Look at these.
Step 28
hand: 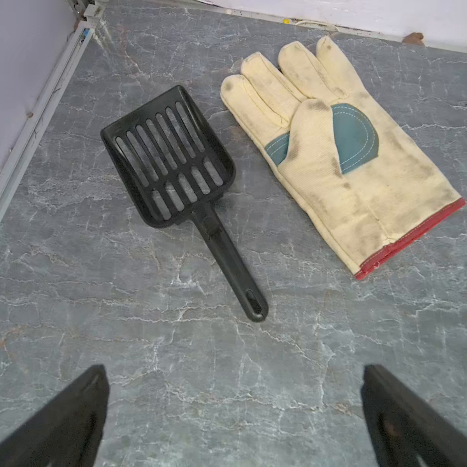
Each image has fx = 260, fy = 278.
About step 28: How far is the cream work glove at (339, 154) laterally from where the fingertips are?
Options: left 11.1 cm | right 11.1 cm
right 11.1 cm
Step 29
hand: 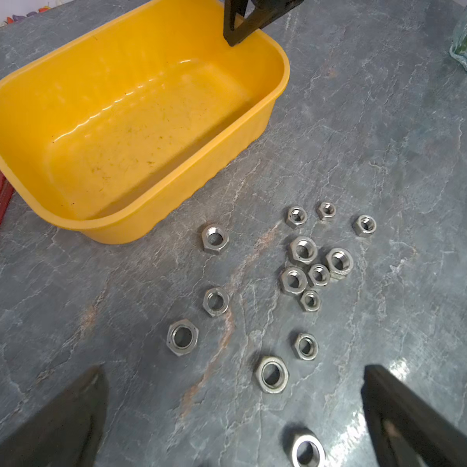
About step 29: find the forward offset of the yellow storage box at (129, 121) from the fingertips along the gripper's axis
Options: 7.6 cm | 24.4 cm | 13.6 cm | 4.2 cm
24.4 cm
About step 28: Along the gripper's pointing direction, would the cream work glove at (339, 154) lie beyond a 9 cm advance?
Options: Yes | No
Yes
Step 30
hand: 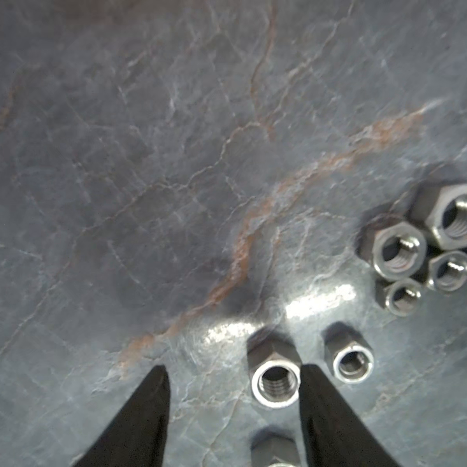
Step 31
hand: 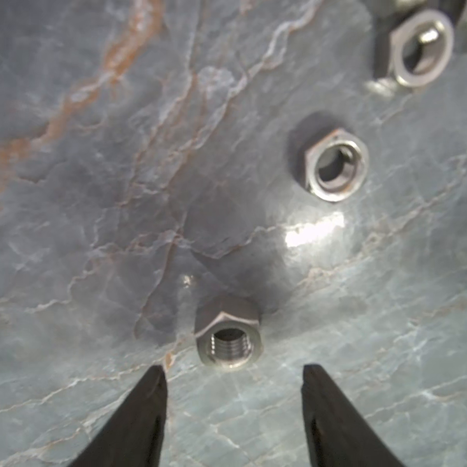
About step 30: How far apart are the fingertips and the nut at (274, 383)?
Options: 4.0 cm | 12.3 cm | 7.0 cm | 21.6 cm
4.0 cm
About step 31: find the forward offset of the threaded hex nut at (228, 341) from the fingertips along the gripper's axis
1.4 cm
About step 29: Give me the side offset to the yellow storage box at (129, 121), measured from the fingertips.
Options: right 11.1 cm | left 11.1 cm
left 11.1 cm
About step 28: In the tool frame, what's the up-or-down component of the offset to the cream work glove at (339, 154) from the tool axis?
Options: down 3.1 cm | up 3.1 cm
up 3.1 cm
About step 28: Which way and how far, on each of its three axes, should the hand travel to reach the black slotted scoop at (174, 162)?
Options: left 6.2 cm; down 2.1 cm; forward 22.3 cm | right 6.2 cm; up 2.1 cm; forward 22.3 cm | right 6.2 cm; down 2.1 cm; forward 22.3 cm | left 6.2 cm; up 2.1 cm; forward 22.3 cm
left 6.2 cm; up 2.1 cm; forward 22.3 cm
